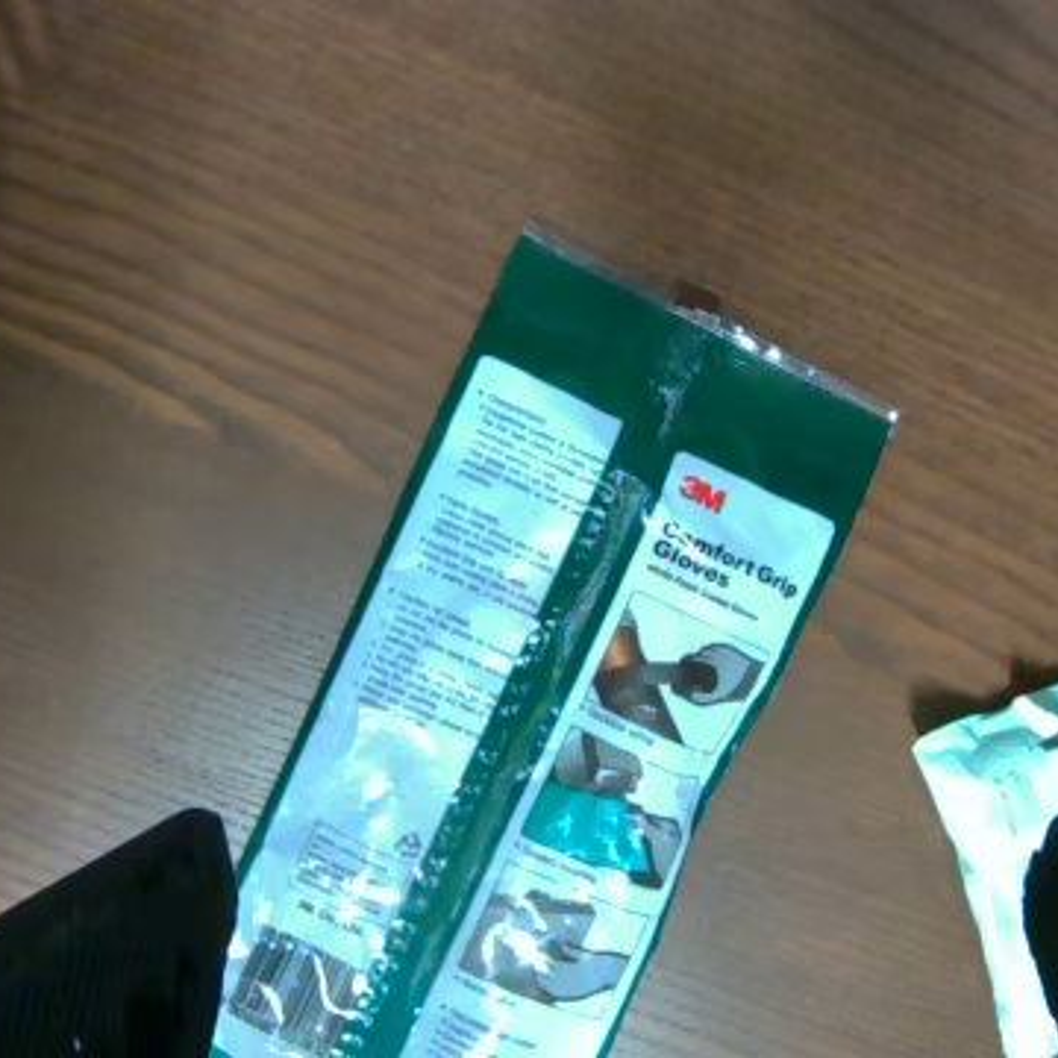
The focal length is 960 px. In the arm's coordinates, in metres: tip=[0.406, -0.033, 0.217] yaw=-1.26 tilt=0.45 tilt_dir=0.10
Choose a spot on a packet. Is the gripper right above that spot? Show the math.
Packet: pixel (639, 480)
Where the gripper would land: (553, 622)
Offset right in the image ≈ 0.027 m
Offset up in the image ≈ 0.046 m
Image right, in the arm's axes = (cos(yaw), sin(yaw)) = (cos(-1.26), sin(-1.26)) = (0.306, -0.952)
Image up, in the arm's axes = (-sin(yaw), cos(yaw)) = (0.952, 0.306)
Move = offset right · image right + offset up · image up = 0.027 · (0.306, -0.952) + 0.046 · (0.952, 0.306) = (0.052, -0.012) m
New position = tip + move = (0.406, -0.033) + (0.052, -0.012) = (0.458, -0.045) m
Length of the move = √(0.052² + (-0.012)²) = 0.053 m
Lined up (within 0.02 m)? 0.053 ≥ 0.02, so no
